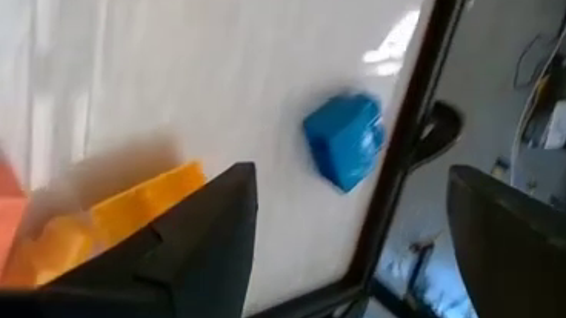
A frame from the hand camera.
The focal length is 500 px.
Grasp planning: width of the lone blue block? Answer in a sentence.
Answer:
In reality, the lone blue block is 2.4 inches wide.
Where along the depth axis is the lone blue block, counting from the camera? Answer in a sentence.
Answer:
From the viewpoint of this photo, the lone blue block is 14.5 inches away.
